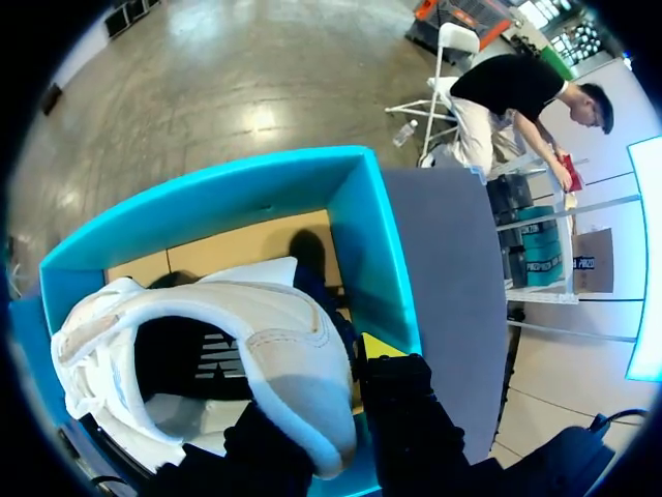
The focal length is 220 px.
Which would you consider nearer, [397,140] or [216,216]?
[216,216]

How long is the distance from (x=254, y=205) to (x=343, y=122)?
1.24 meters

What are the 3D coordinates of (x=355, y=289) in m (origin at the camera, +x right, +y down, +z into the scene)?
(0.010, 0.035, 0.221)

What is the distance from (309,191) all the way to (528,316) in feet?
6.51

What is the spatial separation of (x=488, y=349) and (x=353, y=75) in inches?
69.41

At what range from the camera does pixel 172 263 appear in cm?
20.5

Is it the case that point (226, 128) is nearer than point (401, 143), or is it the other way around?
point (226, 128)

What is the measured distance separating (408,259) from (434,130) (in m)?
1.52

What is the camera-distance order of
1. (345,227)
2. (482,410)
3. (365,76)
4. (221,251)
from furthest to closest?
(365,76)
(482,410)
(221,251)
(345,227)

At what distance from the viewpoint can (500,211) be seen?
42.10 inches

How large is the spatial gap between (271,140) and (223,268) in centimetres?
106.6

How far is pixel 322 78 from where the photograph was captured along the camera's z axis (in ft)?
3.74

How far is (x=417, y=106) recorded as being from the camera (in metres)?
1.30

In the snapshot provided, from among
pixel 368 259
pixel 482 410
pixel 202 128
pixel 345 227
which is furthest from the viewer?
pixel 202 128

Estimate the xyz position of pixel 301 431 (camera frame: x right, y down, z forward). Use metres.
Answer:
(-0.013, 0.051, 0.047)

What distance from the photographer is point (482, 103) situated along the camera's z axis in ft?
2.36

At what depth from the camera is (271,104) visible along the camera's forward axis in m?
1.04

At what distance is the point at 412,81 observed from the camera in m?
1.35

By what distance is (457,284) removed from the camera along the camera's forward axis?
12.48 inches

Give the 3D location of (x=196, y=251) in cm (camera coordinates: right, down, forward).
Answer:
(-17.8, -0.4, 21.6)

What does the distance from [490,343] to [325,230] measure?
0.38 meters

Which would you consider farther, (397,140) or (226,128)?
(397,140)

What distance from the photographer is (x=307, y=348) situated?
0.07 m
